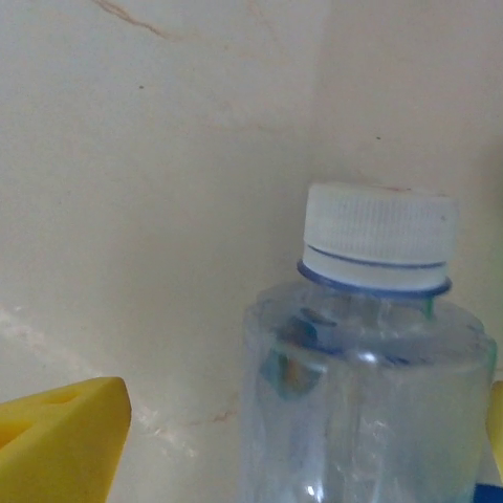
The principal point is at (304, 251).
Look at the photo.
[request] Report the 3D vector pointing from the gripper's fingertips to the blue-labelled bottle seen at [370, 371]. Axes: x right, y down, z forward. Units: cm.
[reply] (1.1, -1.2, -1.9)
